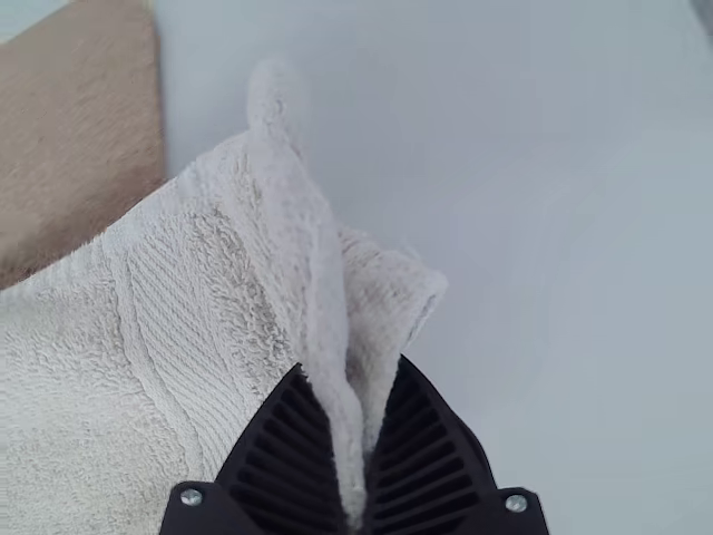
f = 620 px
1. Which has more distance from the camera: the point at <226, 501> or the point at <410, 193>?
the point at <410, 193>
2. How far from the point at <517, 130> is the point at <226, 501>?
approximately 4.8 inches
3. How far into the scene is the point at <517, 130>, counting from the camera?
approximately 6.4 inches
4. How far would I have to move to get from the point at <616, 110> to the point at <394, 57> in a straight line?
approximately 2.6 inches
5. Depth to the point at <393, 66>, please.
approximately 6.7 inches
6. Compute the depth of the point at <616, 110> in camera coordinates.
approximately 6.2 inches
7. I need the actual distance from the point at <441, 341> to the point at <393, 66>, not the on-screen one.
approximately 3.1 inches
